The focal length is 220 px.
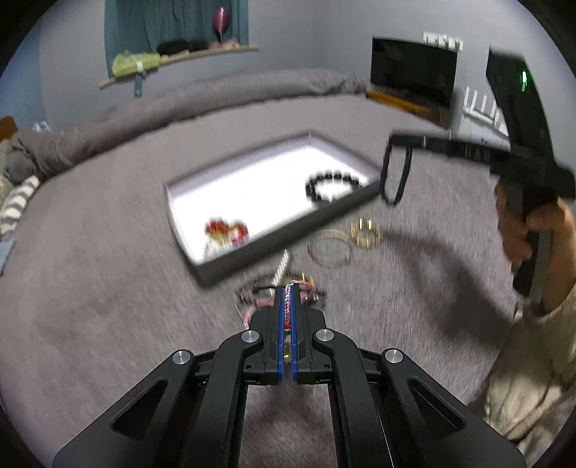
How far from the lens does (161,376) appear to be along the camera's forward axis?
0.055 metres

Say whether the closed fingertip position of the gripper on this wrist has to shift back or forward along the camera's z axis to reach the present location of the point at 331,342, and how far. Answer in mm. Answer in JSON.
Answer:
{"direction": "back", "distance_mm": 55}

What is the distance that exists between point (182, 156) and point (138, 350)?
41.9 cm

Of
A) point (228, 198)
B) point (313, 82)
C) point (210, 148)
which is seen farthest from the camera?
point (313, 82)

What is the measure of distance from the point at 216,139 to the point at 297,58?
7.459ft

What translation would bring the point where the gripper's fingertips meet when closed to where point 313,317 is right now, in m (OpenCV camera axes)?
(0.012, 0.001, -0.035)

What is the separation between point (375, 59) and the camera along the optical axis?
119.1cm

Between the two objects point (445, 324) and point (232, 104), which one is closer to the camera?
point (445, 324)

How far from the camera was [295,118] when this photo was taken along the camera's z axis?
585 millimetres

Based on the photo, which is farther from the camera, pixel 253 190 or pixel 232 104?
pixel 232 104

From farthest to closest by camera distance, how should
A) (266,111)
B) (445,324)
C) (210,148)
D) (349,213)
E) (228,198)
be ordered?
(266,111) → (210,148) → (228,198) → (349,213) → (445,324)

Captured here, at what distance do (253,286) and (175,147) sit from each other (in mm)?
465

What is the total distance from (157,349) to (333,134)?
53.7cm

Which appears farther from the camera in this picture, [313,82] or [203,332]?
[313,82]

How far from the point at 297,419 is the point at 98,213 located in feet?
1.470

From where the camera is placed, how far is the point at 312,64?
2012 mm

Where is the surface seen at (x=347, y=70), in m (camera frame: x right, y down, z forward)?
(0.579, -1.636, 1.655)

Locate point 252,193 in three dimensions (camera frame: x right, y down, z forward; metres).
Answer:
(-0.053, -0.066, 0.319)

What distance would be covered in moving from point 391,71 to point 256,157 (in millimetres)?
1565

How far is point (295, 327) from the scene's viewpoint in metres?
0.089

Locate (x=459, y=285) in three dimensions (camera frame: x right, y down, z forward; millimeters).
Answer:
(199, 55, 197)

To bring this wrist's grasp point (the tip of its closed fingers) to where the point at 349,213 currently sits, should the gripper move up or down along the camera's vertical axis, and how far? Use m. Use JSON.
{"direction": "up", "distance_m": 0.067}

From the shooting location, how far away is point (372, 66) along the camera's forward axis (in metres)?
1.259

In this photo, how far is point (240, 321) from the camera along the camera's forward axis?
18.7 cm

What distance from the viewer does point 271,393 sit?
0.454 ft

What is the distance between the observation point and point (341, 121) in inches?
22.23

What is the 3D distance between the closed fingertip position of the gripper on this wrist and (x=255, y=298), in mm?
83
